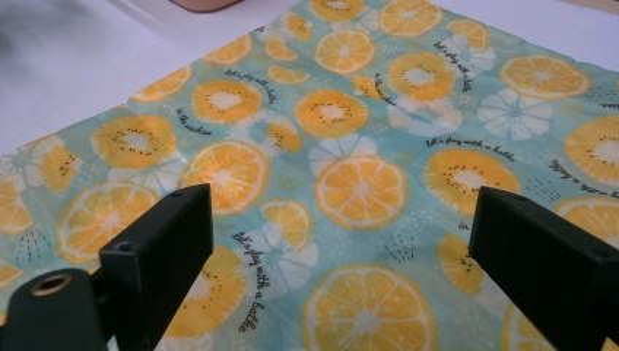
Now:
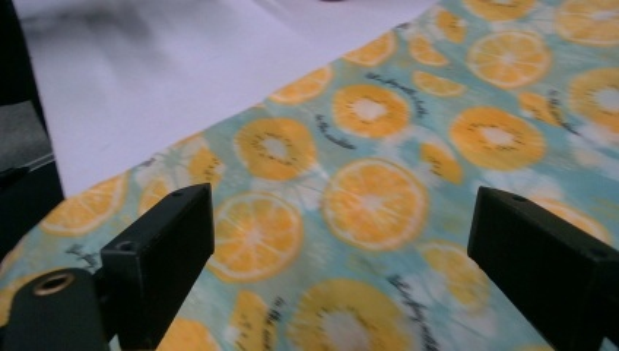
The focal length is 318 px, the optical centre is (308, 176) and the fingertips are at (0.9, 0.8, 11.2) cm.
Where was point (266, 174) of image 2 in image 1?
[125, 165]
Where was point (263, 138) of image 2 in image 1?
[124, 133]
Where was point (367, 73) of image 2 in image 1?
[225, 71]
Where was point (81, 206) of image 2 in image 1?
out of view
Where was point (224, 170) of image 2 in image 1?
[80, 164]
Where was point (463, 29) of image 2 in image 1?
[310, 30]
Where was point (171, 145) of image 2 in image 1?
[20, 146]
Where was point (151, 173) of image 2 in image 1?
out of view
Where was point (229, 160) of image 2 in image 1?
[87, 155]
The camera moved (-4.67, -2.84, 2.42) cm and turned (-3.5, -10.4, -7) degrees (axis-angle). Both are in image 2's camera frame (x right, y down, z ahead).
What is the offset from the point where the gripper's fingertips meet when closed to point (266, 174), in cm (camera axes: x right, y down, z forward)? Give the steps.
Match in image 1: (125, 165)
Lens distortion: small
With the camera's turn undone = (125, 165) rotated by (3.5, 10.4, 7) degrees = (198, 130)
Parallax in x = 198 - 266 = -68 px
Pixels from centre = 198 - 308 = -110 px
Depth = (focal length · move right - pixels from centre · move ahead) / parallax = (318 · (-4.67) - (-110) · 2.42) / (-68) = (-1485.06 - (-266.2)) / (-68) = -1218.86 / (-68) = 17.9 cm
Right of the camera = (x - centre x) · depth / focal length = (266 - 308) · 17.9 / 318 = -2.4 cm
Down from the camera = (y - centre y) · depth / focal length = (174 - 176) · 17.9 / 318 = -0.1 cm
From the fingertips = (right, down, depth) - fingertips = (-2.4, -0.1, 17.9) - (0.9, 0.8, 11.2) = (-3.3, -0.9, 6.7) cm
Between the fingers? no
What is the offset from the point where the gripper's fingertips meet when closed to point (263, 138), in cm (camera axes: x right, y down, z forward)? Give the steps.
Match in image 1: (124, 133)
Lens distortion: small
With the camera's turn undone = (124, 133) rotated by (3.5, 10.4, 7) degrees = (200, 100)
Parallax in x = 200 - 263 = -63 px
Pixels from centre = 200 - 308 = -108 px
Depth = (focal length · move right - pixels from centre · move ahead) / parallax = (318 · (-4.67) - (-108) · 2.42) / (-63) = (-1485.06 - (-261.36)) / (-63) = -1223.7 / (-63) = 19.4 cm
Right of the camera = (x - centre x) · depth / focal length = (263 - 308) · 19.4 / 318 = -2.7 cm
Down from the camera = (y - centre y) · depth / focal length = (138 - 176) · 19.4 / 318 = -2.3 cm
From the fingertips = (right, down, depth) - fingertips = (-2.7, -2.3, 19.4) - (0.9, 0.8, 11.2) = (-3.6, -3.1, 8.2) cm
Between the fingers? no
